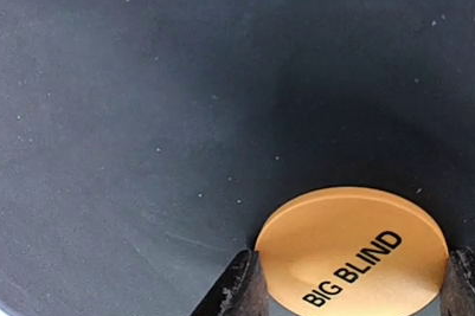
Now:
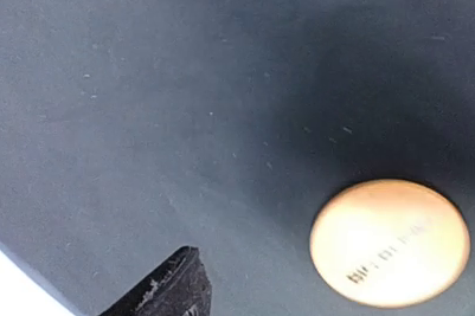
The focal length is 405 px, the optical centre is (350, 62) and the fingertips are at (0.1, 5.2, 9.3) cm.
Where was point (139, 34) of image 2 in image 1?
[61, 63]
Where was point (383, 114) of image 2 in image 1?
[363, 126]
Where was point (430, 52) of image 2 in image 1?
[422, 41]
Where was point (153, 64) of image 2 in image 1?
[82, 97]
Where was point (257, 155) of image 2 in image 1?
[221, 193]
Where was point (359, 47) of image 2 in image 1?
[327, 46]
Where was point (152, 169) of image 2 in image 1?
[109, 217]
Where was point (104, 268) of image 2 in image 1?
out of view
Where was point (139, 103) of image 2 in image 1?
[77, 144]
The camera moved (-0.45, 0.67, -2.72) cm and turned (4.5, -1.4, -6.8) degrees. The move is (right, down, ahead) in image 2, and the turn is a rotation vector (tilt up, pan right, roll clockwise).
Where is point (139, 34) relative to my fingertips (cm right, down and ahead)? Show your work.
Same point in image 1: (61, 63)
Lens distortion: too large to triangulate
Depth ~ 10.8 cm
Right of the camera ~ -6.2 cm
Down from the camera ~ -0.8 cm
Offset = (right, down, depth) - fingertips = (-6.2, -0.8, 10.8) - (0.1, 5.2, 9.3) = (-6.3, -6.0, 1.5) cm
Between the fingers? no
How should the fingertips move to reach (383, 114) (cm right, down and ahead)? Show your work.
Same point in image 1: (363, 126)
Lens distortion: small
With the camera's turn undone = (363, 126) rotated by (-4.5, 1.4, 6.8) degrees = (363, 161)
Parallax in y = 161 - 114 = 47 px
Pixels from centre = 161 - 62 = 99 px
Depth = (focal length * move down - pixels from centre * move ahead) / parallax = (405 * 0.67 - 99 * (-2.72)) / 47 = (271.35 - (-269.28)) / 47 = 540.63 / 47 = 11.5 cm
Right of the camera = (x - centre x) * depth / focal length = (383 - 350) * 11.5 / 405 = 0.9 cm
Down from the camera = (y - centre y) * depth / focal length = (114 - 62) * 11.5 / 405 = 1.5 cm
Offset = (right, down, depth) - fingertips = (0.9, 1.5, 11.5) - (0.1, 5.2, 9.3) = (0.8, -3.7, 2.2) cm
Between the fingers? no
